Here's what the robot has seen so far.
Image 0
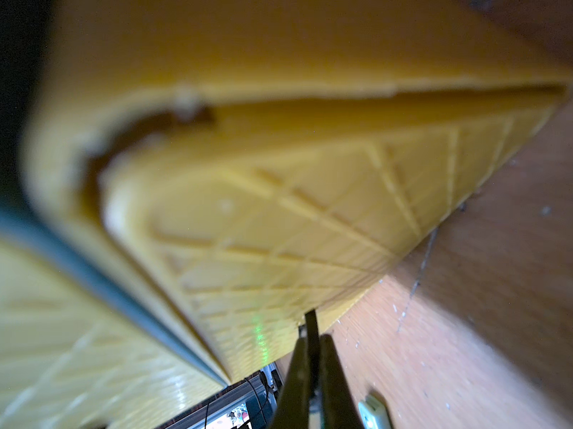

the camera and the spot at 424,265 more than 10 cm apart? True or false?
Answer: false
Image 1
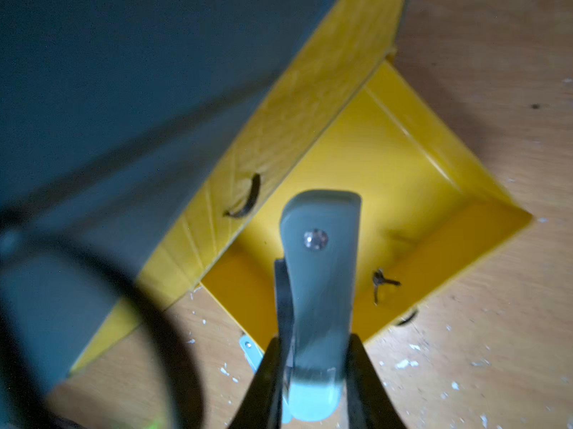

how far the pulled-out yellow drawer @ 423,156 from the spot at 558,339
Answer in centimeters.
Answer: 17.2 cm
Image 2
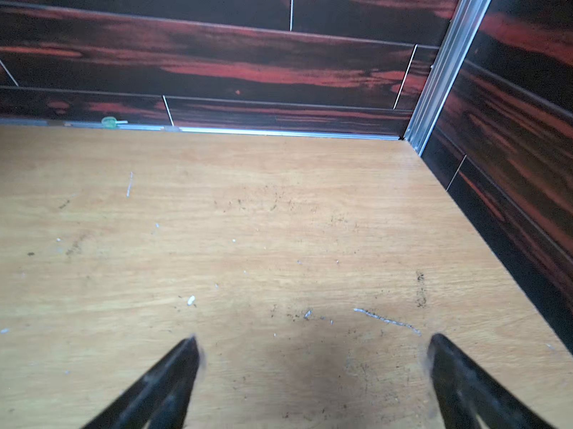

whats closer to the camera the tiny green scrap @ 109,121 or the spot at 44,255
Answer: the spot at 44,255
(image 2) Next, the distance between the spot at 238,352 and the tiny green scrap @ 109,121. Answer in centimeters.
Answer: 49.5 cm
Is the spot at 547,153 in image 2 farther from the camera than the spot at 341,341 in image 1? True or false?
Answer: true
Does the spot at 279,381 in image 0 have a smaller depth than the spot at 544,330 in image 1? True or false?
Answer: false
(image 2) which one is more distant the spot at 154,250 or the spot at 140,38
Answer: the spot at 140,38
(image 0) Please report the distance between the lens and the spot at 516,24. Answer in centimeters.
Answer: 4.6 cm
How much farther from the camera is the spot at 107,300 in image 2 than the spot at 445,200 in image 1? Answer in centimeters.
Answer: 5.4 cm
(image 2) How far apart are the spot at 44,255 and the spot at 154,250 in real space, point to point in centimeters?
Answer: 10.2 cm
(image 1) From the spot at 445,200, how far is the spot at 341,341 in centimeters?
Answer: 15.8 cm
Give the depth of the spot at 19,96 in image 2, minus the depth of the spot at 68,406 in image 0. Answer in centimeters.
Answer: 38.7 cm
